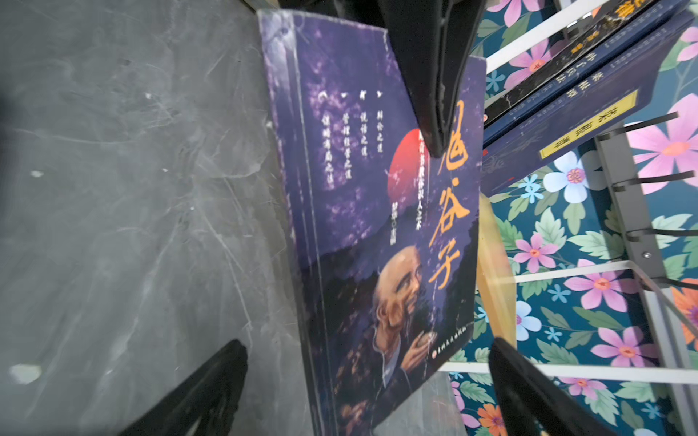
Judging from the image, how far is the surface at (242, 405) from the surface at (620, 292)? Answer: About 60.5 centimetres.
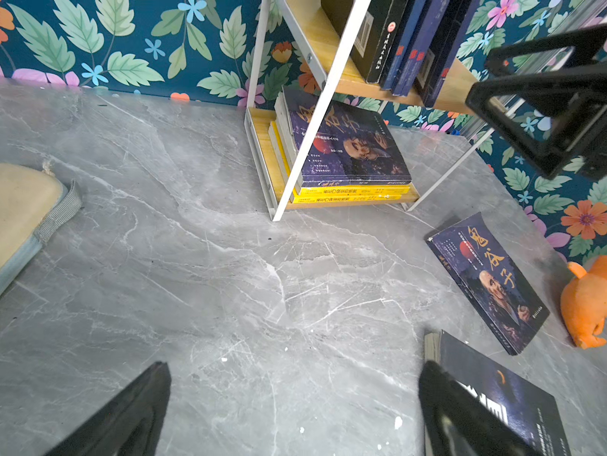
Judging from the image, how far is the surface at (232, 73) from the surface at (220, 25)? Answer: About 7.1 centimetres.
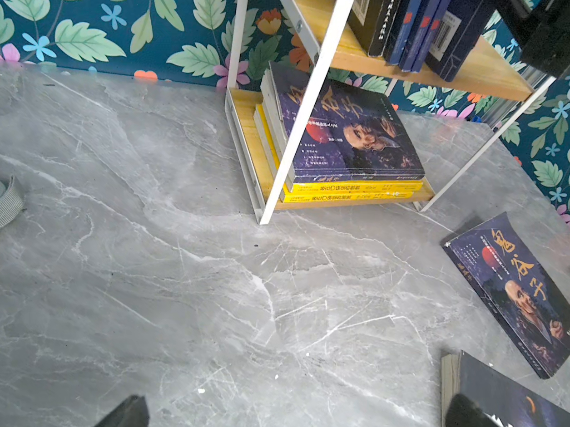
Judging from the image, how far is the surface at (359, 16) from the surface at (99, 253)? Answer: About 30.3 centimetres.
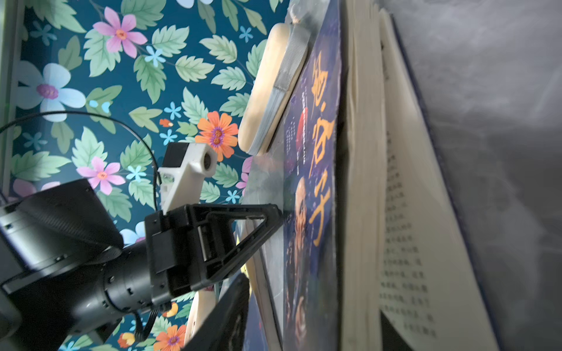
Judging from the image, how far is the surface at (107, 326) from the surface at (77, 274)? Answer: About 5.7 centimetres.
